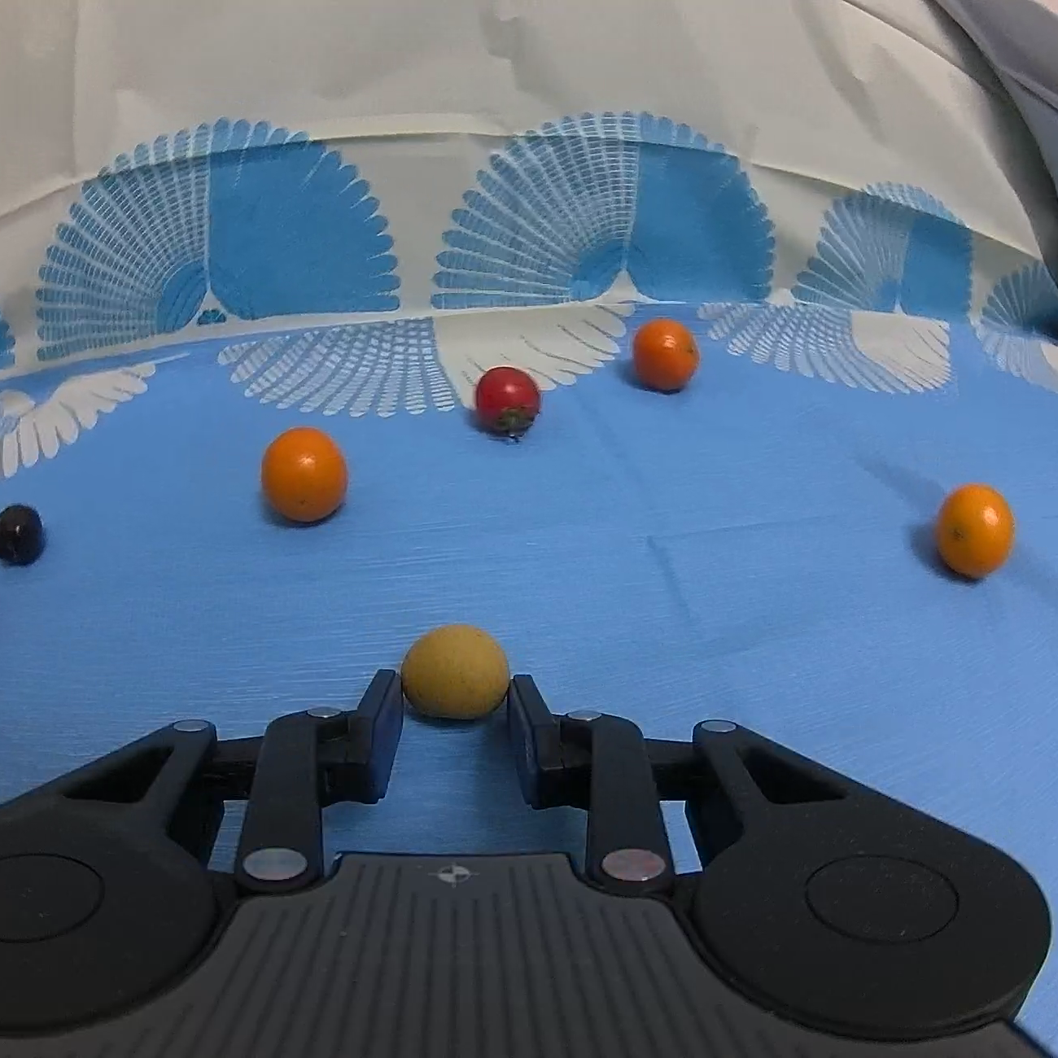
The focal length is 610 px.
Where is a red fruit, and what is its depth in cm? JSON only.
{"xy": [509, 402], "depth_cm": 26.5}
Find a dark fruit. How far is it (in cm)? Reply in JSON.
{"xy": [15, 534], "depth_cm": 21.7}
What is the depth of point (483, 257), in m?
0.392
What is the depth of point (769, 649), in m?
0.171
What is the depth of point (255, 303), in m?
0.386
